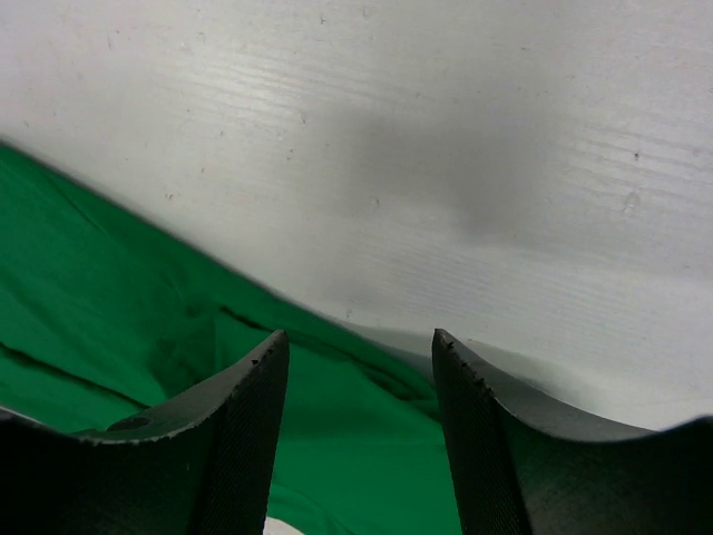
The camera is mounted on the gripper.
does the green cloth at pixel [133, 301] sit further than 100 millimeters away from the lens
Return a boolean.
True

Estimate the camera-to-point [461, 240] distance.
173 millimeters.

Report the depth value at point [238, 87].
161 millimeters, roughly.

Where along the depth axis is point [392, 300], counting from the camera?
Roughly 203 millimeters.

